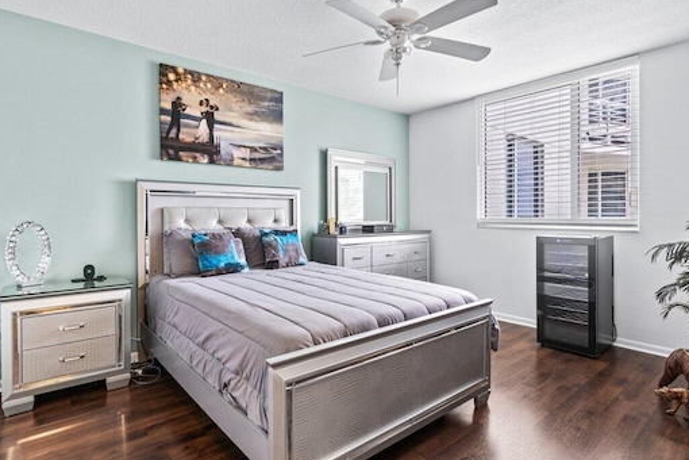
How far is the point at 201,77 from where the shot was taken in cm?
349

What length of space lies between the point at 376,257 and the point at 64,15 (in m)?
3.57

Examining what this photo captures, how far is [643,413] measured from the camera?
99.3 inches

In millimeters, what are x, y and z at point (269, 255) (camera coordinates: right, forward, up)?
(-680, 3451, -219)

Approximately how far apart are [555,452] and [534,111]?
3.51 m

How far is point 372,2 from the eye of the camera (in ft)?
8.29

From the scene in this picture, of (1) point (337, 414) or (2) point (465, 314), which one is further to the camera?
(2) point (465, 314)

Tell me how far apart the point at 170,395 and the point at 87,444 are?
2.02ft

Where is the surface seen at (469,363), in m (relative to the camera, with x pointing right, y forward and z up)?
(0.77, 2.45, -0.82)

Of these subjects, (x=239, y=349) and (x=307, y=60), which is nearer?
(x=239, y=349)

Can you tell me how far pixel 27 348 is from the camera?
7.75 feet

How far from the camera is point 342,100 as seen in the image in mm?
4757

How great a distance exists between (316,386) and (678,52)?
4.04 m

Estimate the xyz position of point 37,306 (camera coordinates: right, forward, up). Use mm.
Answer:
(-1950, 2379, -480)

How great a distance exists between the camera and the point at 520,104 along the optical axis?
4474 mm

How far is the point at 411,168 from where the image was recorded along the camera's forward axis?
5.61 metres

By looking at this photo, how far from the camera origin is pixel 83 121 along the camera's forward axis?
2908mm

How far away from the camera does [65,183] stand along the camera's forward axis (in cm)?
285

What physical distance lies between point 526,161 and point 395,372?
3.41 m

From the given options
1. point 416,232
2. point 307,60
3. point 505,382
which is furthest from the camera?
point 416,232

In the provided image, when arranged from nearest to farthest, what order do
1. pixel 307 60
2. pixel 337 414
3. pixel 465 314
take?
pixel 337 414
pixel 465 314
pixel 307 60

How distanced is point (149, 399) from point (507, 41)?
3834 mm

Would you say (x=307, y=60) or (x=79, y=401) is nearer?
(x=79, y=401)
